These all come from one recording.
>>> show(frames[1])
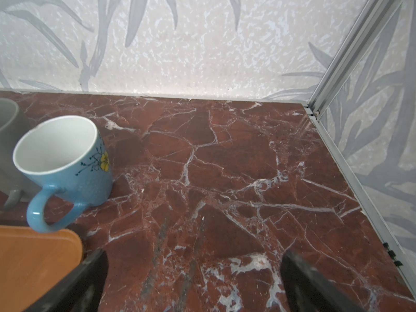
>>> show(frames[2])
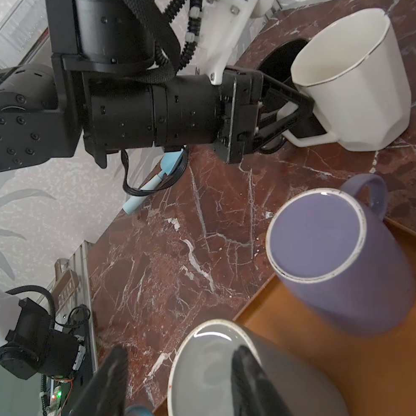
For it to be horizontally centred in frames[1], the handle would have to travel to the right.
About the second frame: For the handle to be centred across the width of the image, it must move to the left.
